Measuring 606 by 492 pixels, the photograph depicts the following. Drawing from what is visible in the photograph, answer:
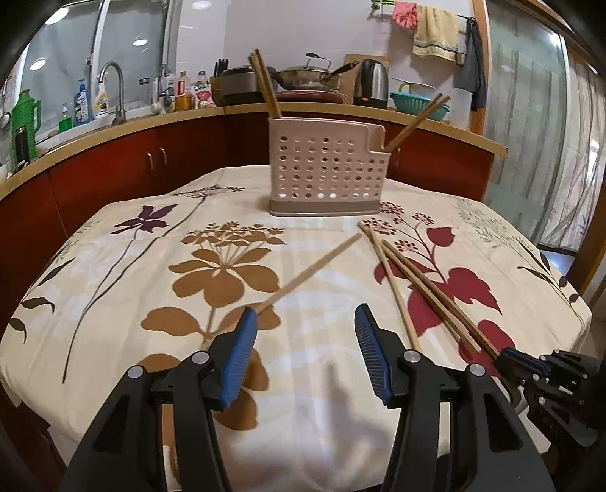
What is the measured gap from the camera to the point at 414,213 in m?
0.395

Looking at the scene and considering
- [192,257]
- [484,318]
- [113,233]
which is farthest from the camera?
[113,233]

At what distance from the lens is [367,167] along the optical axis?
1.070 feet

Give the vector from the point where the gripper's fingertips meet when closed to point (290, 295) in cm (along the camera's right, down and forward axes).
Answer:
(-1.3, 0.4, 8.9)

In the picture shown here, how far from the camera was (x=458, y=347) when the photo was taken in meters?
0.169

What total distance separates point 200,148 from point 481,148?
3.489 ft

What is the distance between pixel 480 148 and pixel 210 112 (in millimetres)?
1044

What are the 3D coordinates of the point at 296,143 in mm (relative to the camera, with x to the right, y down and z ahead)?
(-11, -151, 290)

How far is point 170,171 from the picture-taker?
0.735 m

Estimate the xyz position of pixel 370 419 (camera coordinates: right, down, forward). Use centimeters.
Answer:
(4.4, 11.2, 12.4)

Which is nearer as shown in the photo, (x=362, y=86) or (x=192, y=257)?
(x=192, y=257)

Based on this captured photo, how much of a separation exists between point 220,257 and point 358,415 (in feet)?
0.723

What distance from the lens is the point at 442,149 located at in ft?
1.987

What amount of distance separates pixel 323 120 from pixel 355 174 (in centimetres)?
9.7

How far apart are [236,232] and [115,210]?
335mm

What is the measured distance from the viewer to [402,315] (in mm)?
201

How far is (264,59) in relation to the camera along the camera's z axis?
112.7 cm

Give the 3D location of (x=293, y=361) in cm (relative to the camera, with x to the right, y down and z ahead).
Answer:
(-0.8, 8.1, 16.3)

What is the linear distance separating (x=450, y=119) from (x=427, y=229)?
35.41 inches

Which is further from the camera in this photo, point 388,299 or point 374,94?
point 374,94

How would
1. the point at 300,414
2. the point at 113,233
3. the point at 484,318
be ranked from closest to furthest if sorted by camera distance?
1. the point at 300,414
2. the point at 484,318
3. the point at 113,233

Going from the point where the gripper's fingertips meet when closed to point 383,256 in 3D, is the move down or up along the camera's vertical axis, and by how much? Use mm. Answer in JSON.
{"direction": "up", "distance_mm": 33}

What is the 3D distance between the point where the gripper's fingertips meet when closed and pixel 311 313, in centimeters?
7.5

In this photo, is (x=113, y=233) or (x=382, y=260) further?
(x=113, y=233)

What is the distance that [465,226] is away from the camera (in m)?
0.372

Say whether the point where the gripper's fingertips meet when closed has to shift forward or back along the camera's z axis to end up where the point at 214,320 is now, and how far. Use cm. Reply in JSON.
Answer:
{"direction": "forward", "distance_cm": 5.7}

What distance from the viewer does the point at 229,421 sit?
0.390 feet
